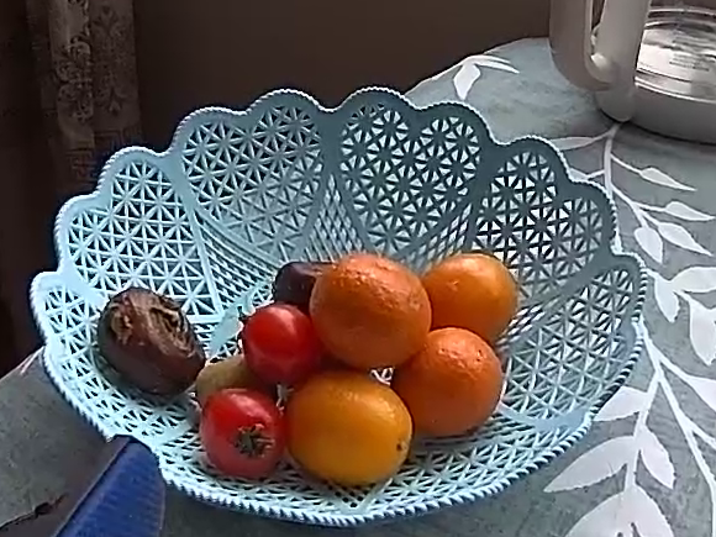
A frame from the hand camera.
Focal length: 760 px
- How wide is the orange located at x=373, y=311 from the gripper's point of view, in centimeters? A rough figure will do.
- Around 4 centimeters
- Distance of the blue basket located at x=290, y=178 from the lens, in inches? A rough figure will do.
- Around 13 inches
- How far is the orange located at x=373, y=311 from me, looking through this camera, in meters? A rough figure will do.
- Around 0.24 meters
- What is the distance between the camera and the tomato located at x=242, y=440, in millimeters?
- Around 217 millimeters
